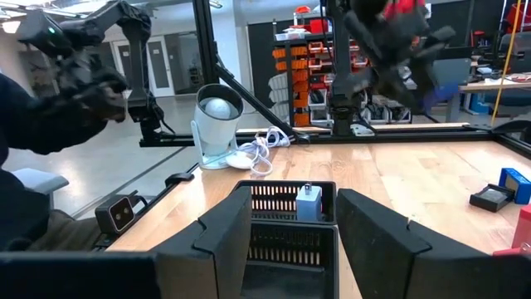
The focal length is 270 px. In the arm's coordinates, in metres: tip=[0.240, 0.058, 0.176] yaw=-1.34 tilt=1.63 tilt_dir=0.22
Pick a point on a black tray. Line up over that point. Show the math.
Black tray: at (292, 269)
Where the gripper would land: below the image
Error right in the image ≈ 0.003 m
Error up in the image ≈ 0.165 m
Image right, in the arm's axes = (cos(yaw), sin(yaw)) = (cos(-1.34), sin(-1.34)) = (0.229, -0.973)
Image up, in the arm's axes = (-sin(yaw), cos(yaw)) = (0.973, 0.229)
Move = error right · image right + error up · image up = 0.003 · (0.229, -0.973) + 0.165 · (0.973, 0.229) = (0.161, 0.035) m
Goal = tip + move = (0.240, 0.058) + (0.161, 0.035) = (0.401, 0.093) m
Distance to move = √(0.161² + 0.035²) = 0.165 m
Lined up already (within 0.02 m)? 0.165 ≥ 0.02, so no
